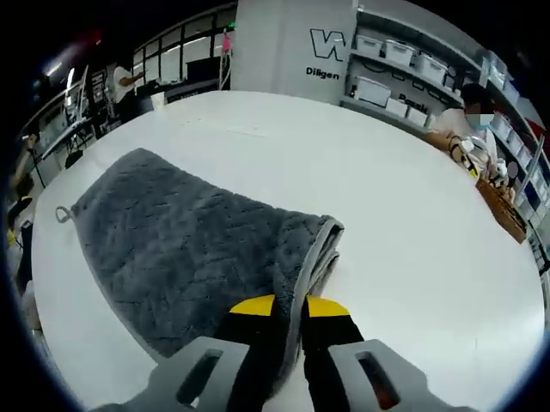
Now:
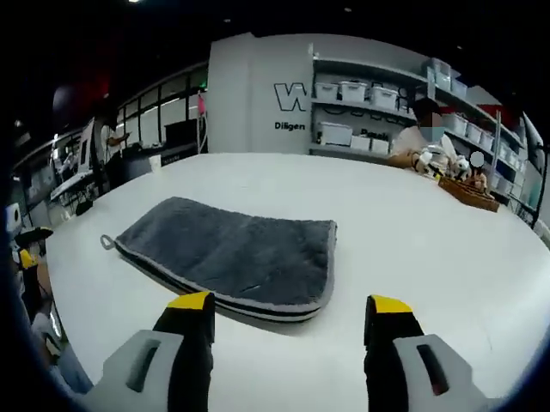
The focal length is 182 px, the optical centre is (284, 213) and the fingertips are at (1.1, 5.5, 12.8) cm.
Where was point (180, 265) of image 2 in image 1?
[105, 267]
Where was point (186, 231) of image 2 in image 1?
[128, 206]
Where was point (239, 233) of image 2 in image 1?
[191, 220]
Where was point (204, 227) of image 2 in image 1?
[151, 201]
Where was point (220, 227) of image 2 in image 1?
[167, 205]
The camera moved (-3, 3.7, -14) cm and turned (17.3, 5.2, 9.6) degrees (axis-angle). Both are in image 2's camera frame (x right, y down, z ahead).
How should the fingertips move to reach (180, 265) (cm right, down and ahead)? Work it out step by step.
Same point in image 1: (105, 267)
Lens distortion: too large to triangulate
Depth ≈ 20.2 cm
Right of the camera ≈ -13.6 cm
Down from the camera ≈ 6.8 cm
Offset = (right, down, depth) - fingertips = (-13.6, 6.8, 20.2) - (1.1, 5.5, 12.8) = (-14.7, 1.3, 7.4) cm
Between the fingers? no
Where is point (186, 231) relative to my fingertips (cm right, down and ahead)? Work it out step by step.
Same point in image 1: (128, 206)
Lens distortion: too large to triangulate
Depth ≈ 26.7 cm
Right of the camera ≈ -16.2 cm
Down from the camera ≈ 2.9 cm
Offset = (right, down, depth) - fingertips = (-16.2, 2.9, 26.7) - (1.1, 5.5, 12.8) = (-17.3, -2.6, 13.9) cm
Between the fingers? no
